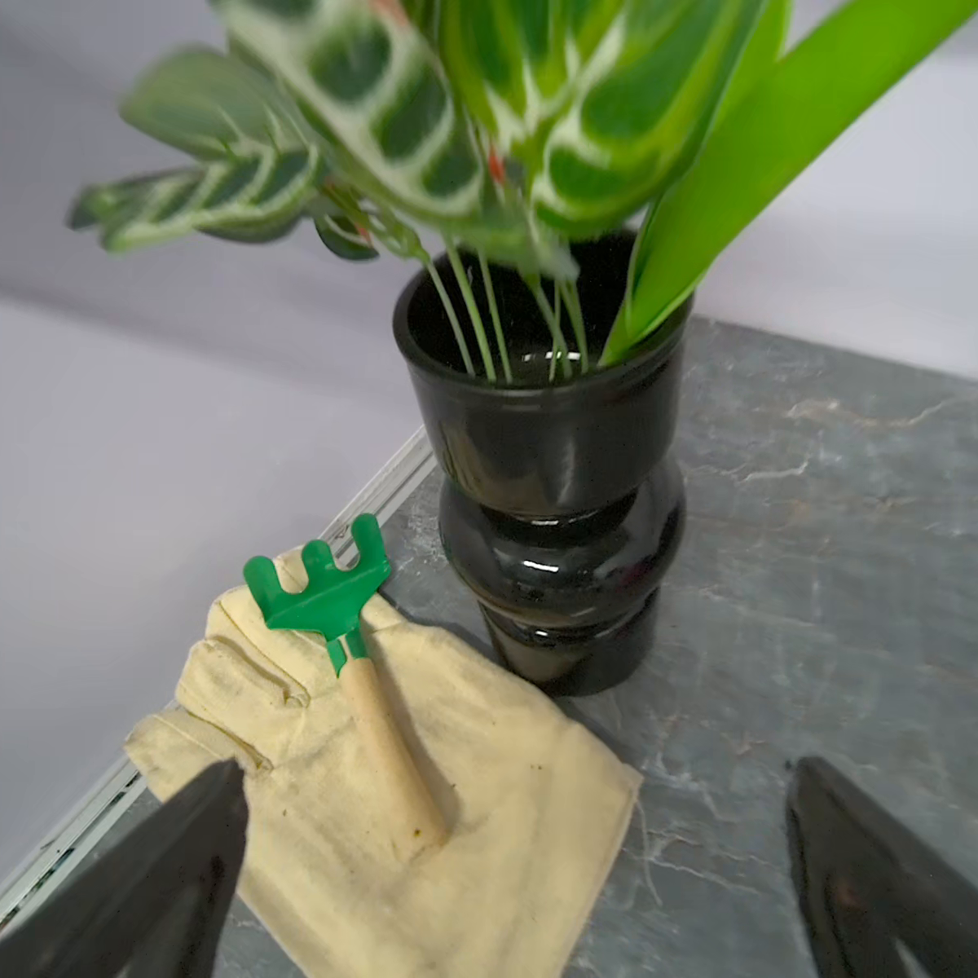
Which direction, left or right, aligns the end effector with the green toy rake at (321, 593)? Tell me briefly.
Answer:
From what I can see, left.
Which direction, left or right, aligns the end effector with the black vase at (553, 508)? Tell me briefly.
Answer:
From what I can see, right.
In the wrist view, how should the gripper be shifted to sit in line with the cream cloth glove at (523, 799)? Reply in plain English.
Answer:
1 centimeter to the right and 14 centimeters down to line up with the cream cloth glove at (523, 799).
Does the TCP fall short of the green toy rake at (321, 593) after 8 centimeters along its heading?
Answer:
Yes
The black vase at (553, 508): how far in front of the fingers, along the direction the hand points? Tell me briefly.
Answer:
Approximately 9 centimeters.
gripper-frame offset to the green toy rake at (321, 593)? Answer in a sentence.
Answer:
The TCP reaches the green toy rake at (321, 593) after a tool-frame translation of 10 centimeters left, 10 centimeters down and 18 centimeters forward.
